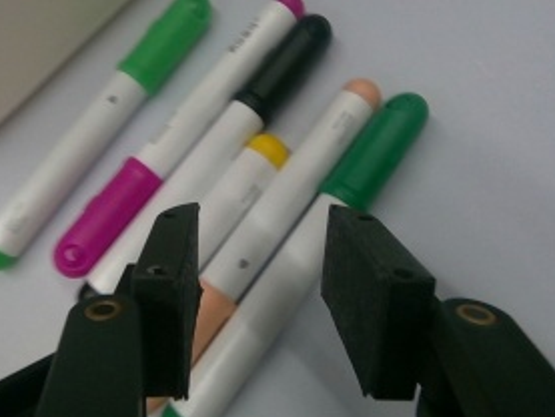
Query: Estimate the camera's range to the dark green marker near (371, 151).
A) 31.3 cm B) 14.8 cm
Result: B
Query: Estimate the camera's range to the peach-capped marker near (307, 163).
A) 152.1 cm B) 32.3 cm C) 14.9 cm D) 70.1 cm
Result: C
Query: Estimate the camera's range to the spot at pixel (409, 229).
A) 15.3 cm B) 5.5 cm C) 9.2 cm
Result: A
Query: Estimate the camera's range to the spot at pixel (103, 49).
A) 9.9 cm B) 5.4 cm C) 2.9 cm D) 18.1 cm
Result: D
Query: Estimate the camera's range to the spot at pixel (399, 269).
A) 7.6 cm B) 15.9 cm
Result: A
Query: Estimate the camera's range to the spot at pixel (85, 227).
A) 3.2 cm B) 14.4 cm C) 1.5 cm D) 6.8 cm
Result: B
